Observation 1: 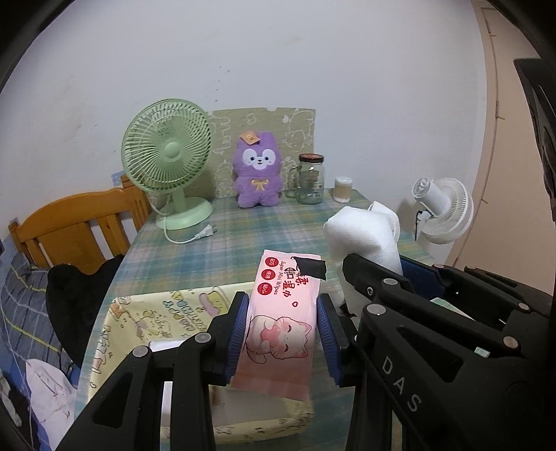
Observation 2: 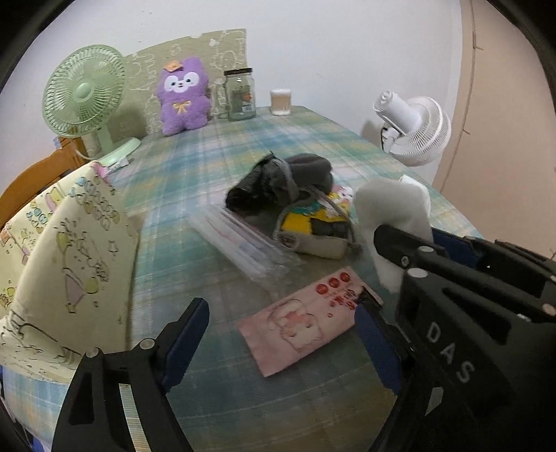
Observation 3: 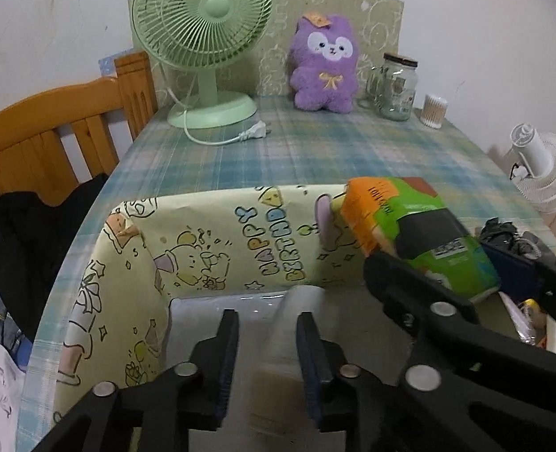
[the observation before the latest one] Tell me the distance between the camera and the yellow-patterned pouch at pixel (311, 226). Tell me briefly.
I'd say 16 centimetres.

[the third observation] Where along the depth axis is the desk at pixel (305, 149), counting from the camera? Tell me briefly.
Depth: 38 centimetres.

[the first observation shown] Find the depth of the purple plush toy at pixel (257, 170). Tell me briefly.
I'd say 55 centimetres.

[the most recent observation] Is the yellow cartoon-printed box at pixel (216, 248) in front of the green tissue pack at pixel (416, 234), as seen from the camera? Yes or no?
No.

